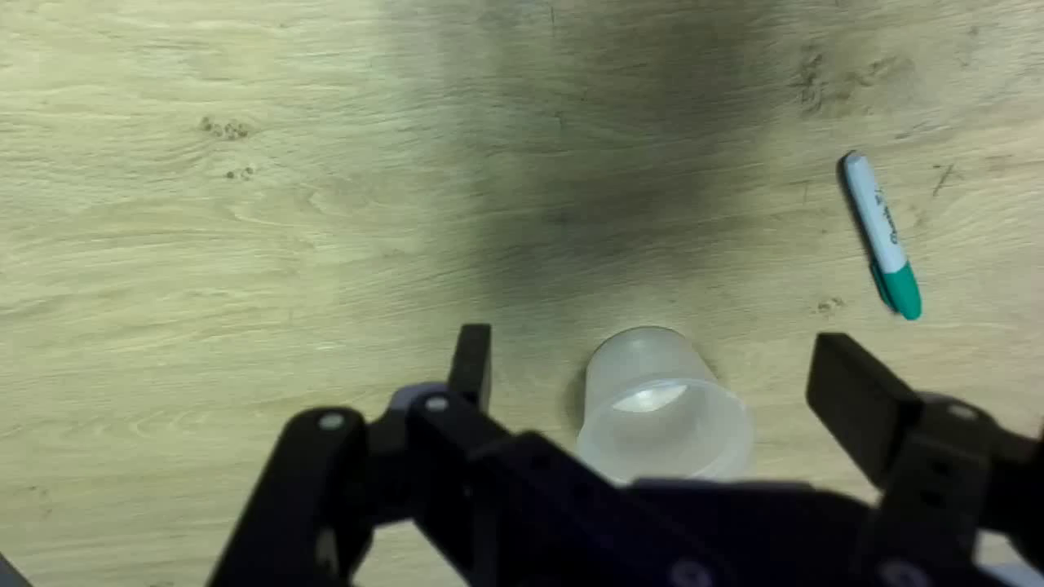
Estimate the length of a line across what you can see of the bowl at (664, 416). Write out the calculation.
Physical size ≈ 10.0 cm
Edges: (583, 404), (745, 404)
Size in the image = 745 − 583 = 162 px
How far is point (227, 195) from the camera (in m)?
0.35
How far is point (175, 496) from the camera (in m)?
0.49
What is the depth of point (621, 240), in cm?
38.4
